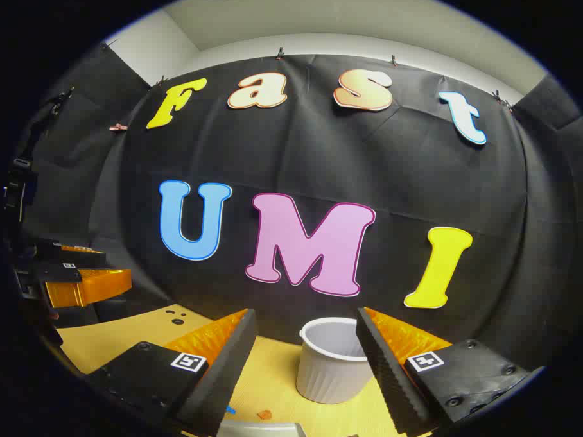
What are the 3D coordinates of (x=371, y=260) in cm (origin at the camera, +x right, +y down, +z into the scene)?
(22.0, 13.3, 52.6)

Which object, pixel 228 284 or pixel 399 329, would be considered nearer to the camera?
pixel 399 329

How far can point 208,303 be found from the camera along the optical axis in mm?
682

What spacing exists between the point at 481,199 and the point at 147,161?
1.269 metres

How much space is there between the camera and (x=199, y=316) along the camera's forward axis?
0.755 m

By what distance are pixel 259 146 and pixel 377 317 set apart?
1.979 ft

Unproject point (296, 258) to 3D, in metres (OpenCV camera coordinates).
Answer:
(0.013, 0.133, 0.585)

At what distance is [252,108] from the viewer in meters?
0.596

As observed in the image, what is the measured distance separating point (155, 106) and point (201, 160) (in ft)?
1.706

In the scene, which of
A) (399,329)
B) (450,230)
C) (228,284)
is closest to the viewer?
(399,329)

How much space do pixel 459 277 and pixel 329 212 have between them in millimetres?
475

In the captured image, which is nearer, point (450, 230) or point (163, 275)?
point (450, 230)

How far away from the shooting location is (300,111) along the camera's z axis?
556mm

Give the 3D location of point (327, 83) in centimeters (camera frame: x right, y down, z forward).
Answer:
(10.6, -50.8, 53.4)

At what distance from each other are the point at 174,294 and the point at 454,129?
1263mm

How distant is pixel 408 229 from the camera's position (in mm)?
495

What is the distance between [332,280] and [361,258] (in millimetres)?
111

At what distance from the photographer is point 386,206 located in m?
0.510

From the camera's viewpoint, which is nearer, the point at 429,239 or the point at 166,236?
the point at 429,239

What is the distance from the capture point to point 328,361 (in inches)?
11.81

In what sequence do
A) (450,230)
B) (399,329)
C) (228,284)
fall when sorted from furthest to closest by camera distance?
1. (228,284)
2. (450,230)
3. (399,329)

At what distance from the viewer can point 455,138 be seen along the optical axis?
17.23 inches

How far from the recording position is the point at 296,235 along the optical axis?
580mm
